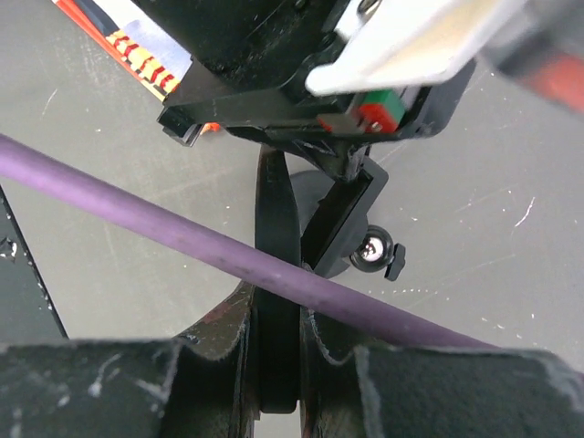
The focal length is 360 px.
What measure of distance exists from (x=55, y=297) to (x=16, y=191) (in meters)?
0.108

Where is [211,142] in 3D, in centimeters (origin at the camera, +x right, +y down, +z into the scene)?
(-8.0, -7.8, 35.3)

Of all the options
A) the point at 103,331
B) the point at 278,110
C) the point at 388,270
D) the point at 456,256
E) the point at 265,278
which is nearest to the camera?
the point at 278,110

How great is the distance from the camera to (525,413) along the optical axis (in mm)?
37

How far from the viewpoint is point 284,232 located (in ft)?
0.387

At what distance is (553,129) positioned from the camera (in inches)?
15.70

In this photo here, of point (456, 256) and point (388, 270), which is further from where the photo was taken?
point (456, 256)

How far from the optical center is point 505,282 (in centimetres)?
40.5

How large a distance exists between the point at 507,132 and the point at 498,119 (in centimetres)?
1.8

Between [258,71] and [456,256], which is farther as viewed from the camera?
[456,256]

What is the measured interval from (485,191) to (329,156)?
30.1 centimetres

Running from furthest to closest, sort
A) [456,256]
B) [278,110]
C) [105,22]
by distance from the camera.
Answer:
1. [456,256]
2. [105,22]
3. [278,110]

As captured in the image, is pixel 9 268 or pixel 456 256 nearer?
pixel 9 268

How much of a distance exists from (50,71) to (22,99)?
0.036m

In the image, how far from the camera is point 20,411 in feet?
0.114

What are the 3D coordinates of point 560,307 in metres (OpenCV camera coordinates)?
(0.317, 0.101, 0.416)

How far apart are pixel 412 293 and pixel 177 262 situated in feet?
0.828

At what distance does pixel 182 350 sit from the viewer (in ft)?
0.133

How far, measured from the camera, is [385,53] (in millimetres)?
56

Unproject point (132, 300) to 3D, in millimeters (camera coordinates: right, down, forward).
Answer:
(-159, 78, 354)

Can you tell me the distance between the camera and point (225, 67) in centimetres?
9.4

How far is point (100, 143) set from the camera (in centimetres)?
34.0

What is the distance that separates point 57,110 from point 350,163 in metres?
0.312
